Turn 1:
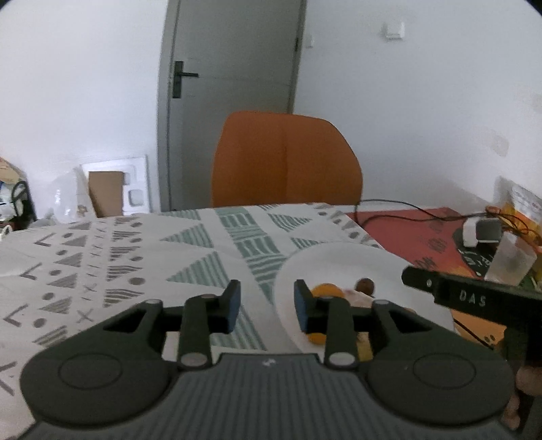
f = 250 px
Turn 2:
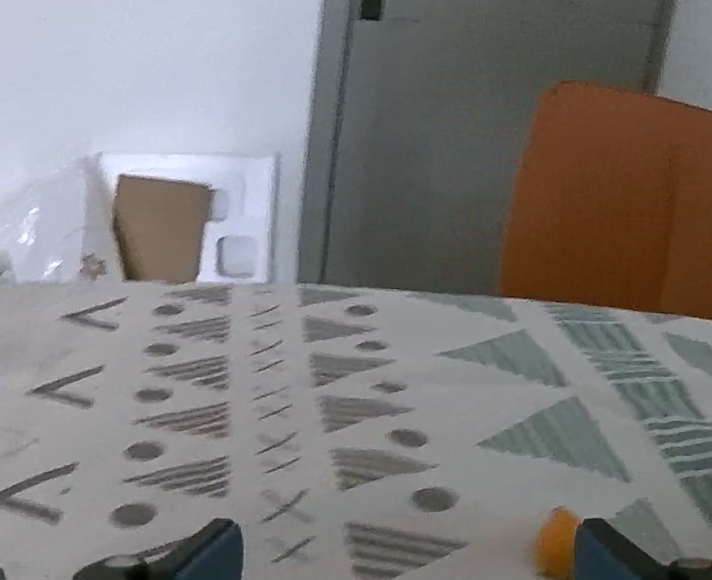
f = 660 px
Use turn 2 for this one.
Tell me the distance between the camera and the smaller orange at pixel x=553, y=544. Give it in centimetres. 24.1 centimeters
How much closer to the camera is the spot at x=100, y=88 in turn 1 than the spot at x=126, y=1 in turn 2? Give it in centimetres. 35.8 centimeters
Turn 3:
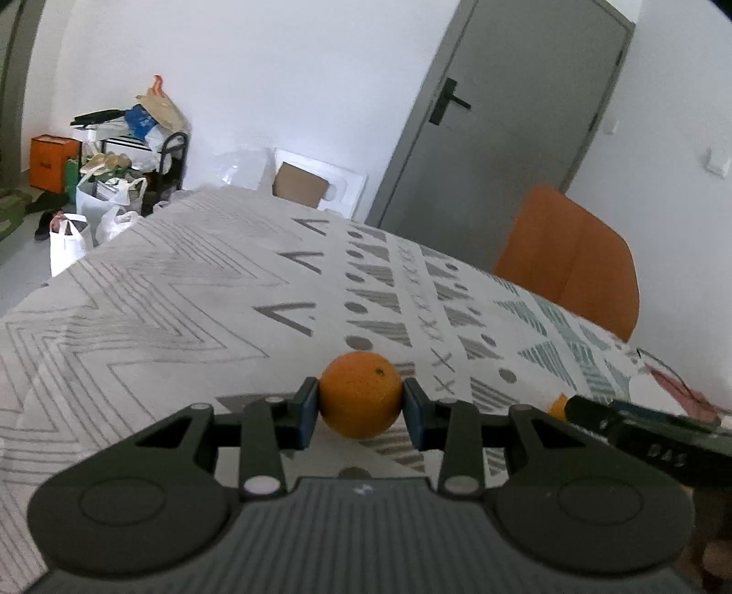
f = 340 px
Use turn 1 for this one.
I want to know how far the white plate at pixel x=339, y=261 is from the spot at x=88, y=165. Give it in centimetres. 161.2 centimeters
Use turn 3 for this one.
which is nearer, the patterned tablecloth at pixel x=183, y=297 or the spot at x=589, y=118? the patterned tablecloth at pixel x=183, y=297
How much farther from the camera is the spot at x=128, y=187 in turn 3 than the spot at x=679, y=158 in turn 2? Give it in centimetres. 39.1 centimeters
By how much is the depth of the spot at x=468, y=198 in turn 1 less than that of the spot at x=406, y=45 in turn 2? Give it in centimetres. 91.2 centimeters
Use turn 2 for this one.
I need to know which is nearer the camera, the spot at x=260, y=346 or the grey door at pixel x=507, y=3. the spot at x=260, y=346
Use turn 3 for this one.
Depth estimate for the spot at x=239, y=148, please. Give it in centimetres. 145.4 centimeters
